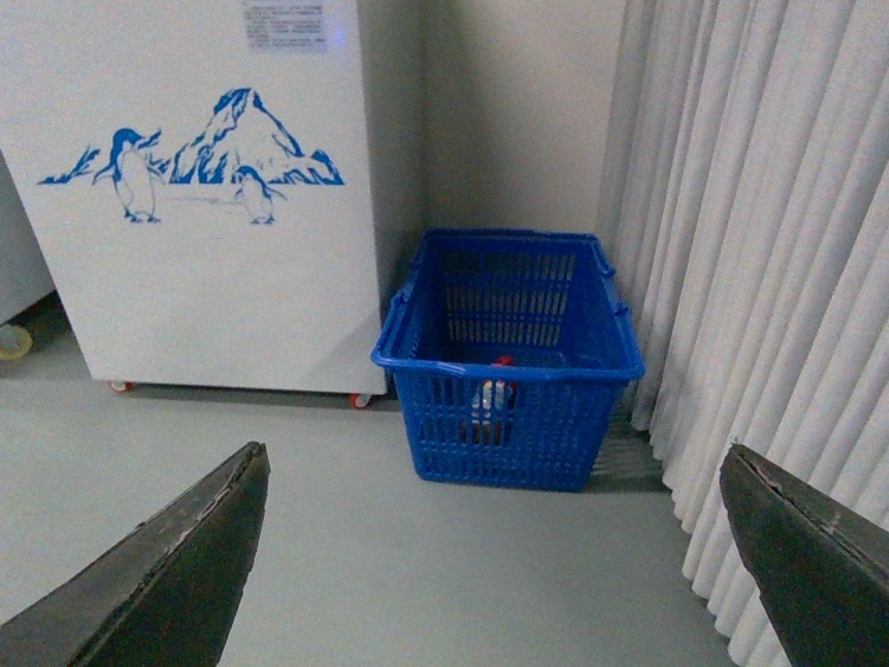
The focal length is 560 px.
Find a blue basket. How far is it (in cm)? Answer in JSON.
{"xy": [486, 295], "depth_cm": 106.3}
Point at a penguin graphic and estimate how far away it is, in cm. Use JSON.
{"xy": [131, 174], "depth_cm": 76.8}
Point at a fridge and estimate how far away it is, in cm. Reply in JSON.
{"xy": [214, 156], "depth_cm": 74.5}
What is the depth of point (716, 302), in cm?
64.0
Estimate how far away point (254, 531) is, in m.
0.09
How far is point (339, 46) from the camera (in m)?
0.67
